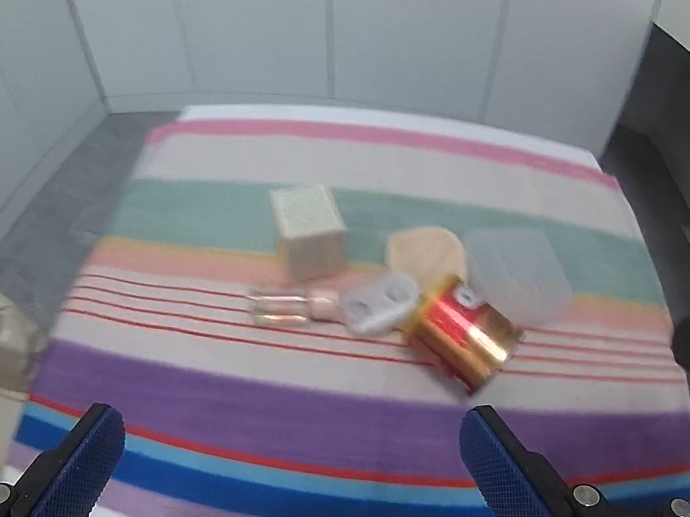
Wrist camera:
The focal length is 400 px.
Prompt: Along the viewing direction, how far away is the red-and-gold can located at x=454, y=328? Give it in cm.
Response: 22.3

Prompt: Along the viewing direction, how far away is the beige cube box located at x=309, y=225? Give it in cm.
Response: 27.1

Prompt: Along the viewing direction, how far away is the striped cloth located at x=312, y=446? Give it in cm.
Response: 23.9

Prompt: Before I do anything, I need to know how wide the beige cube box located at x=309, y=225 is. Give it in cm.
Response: 4.8

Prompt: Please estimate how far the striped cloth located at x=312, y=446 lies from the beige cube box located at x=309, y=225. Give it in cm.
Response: 14.5

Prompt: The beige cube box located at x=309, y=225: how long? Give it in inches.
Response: 2.7

